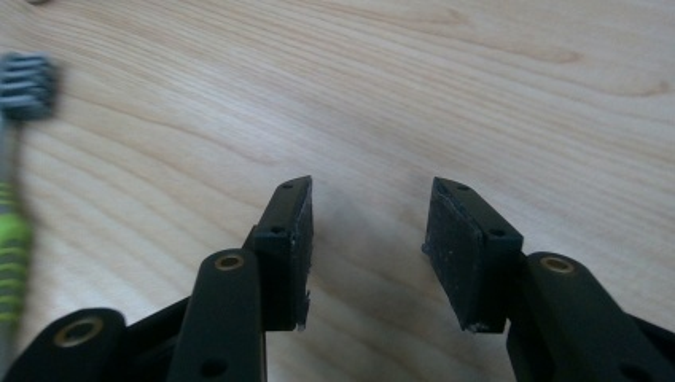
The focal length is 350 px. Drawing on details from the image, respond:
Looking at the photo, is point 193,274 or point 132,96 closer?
point 193,274

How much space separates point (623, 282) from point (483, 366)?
52 mm

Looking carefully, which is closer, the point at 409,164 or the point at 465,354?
the point at 465,354

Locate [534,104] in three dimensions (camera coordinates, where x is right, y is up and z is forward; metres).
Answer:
(0.074, 0.032, 0.129)

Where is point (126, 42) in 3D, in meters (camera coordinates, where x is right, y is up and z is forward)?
(-0.088, 0.062, 0.144)

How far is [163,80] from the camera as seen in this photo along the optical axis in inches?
5.34

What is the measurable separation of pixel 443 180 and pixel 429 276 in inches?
1.26

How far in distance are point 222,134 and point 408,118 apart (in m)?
0.068

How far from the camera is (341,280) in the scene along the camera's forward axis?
10.6cm

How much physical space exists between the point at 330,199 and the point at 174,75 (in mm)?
82

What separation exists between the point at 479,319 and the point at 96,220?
120 millimetres

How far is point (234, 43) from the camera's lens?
0.466 feet

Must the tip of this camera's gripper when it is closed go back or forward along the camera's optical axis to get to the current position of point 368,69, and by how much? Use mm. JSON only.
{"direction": "forward", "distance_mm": 23}

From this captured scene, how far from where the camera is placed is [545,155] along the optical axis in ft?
0.397

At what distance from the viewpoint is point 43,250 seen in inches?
4.39

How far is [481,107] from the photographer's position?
12.8cm

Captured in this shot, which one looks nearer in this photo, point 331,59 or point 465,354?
point 465,354

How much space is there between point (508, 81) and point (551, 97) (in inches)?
0.66

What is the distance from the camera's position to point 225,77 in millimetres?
135

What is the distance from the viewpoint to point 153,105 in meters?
0.131

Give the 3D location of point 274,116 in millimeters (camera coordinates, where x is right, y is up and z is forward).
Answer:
(-23, 27, 128)

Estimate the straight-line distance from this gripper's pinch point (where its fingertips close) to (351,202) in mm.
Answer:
6

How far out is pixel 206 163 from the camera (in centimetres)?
12.2

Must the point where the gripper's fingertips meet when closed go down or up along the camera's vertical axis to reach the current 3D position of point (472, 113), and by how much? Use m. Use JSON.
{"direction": "up", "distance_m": 0.035}

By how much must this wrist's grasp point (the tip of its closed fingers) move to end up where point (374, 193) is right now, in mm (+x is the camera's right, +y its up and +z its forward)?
(4, 6, 4)
